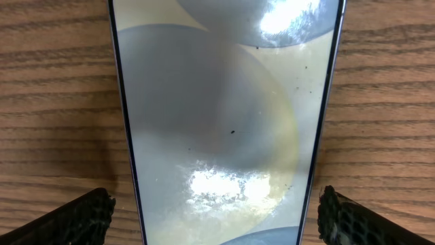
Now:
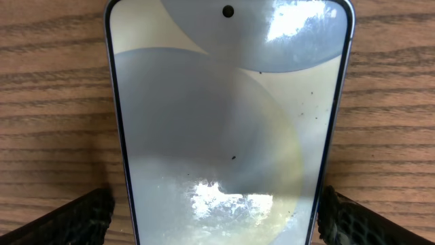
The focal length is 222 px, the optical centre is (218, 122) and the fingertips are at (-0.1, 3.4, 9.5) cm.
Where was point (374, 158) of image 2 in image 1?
[364, 134]
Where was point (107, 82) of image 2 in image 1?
[108, 60]
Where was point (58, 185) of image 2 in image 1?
[61, 163]
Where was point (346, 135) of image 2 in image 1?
[338, 112]
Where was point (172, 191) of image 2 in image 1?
[173, 166]
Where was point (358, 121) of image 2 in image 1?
[349, 98]
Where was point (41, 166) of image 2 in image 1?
[44, 144]
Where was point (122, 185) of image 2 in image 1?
[124, 162]
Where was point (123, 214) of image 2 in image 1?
[125, 192]
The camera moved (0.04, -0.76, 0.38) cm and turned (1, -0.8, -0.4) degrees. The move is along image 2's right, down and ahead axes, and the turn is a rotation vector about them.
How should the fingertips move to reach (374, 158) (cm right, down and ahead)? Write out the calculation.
In image 1: (364, 134)
Lens distortion: small
Corrected for the turn = (364, 134) rotated by (-1, 0.8, 0.4) degrees = (369, 139)
Disparity in y = 139 - 158 = -19 px
Pixels from centre = 139 - 122 = 17 px
Depth = (focal length · move down - pixels from centre · move ahead) / disparity = (222 · (-0.76) - 17 · 0.38) / (-19) = (-168.72 - 6.46) / (-19) = -175.18 / (-19) = 9.2 cm
Right of the camera = (x - centre x) · depth / focal length = (374 - 218) · 9.2 / 222 = 6.5 cm
Down from the camera = (y - centre y) · depth / focal length = (158 - 122) · 9.2 / 222 = 1.5 cm
From the fingertips = (right, down, depth) - fingertips = (6.5, 1.5, 9.2) - (-0.1, 3.4, 9.5) = (6.6, -1.9, -0.3) cm
Between the fingers? no
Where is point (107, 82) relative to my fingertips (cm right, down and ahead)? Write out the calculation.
In image 1: (108, 60)
Lens distortion: small
Corrected for the turn = (108, 60) rotated by (-1, 0.8, 0.4) degrees = (113, 64)
Disparity in y = 64 - 82 = -18 px
Pixels from centre = 64 - 122 = -58 px
Depth = (focal length · move down - pixels from centre · move ahead) / disparity = (222 · (-0.76) - (-58) · 0.38) / (-18) = (-168.72 - (-22.04)) / (-18) = -146.68 / (-18) = 8.1 cm
Right of the camera = (x - centre x) · depth / focal length = (107 - 218) · 8.1 / 222 = -4.0 cm
Down from the camera = (y - centre y) · depth / focal length = (82 - 122) · 8.1 / 222 = -1.5 cm
From the fingertips = (right, down, depth) - fingertips = (-4.0, -1.5, 8.1) - (-0.1, 3.4, 9.5) = (-3.9, -4.9, -1.4) cm
Between the fingers? no
